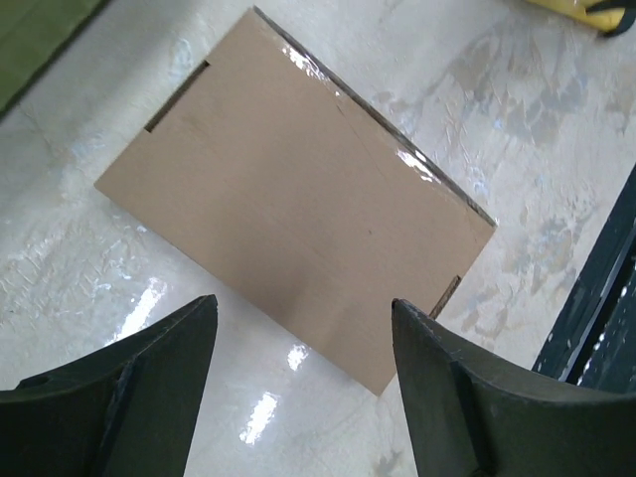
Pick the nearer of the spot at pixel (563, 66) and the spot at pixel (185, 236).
the spot at pixel (185, 236)
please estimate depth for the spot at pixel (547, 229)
roughly 298mm
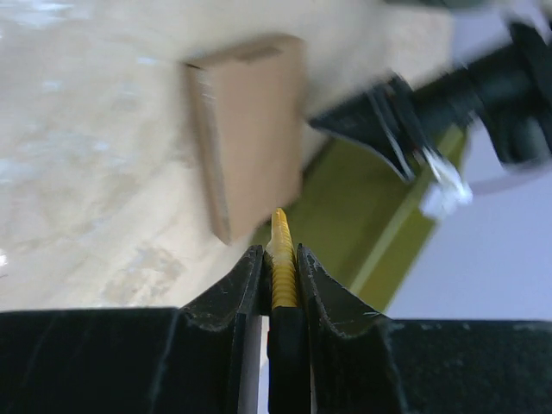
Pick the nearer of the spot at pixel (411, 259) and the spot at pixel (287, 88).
the spot at pixel (287, 88)
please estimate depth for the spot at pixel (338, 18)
roughly 422mm
